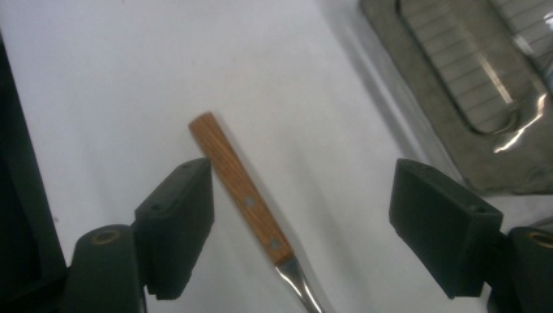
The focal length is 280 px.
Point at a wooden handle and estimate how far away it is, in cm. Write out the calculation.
Location: (206, 129)
Edges: (199, 118), (284, 260)
Size in the image = sqrt((284 - 199)^2 + (260 - 118)^2) = 165 px
Real size: about 9.6 cm
Distance from the camera = focal length * real size / size in the image = 280 * 9.6 / 165 = 16.3 cm
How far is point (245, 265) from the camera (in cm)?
16.6
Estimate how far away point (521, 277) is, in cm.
5.4
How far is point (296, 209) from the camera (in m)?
0.170
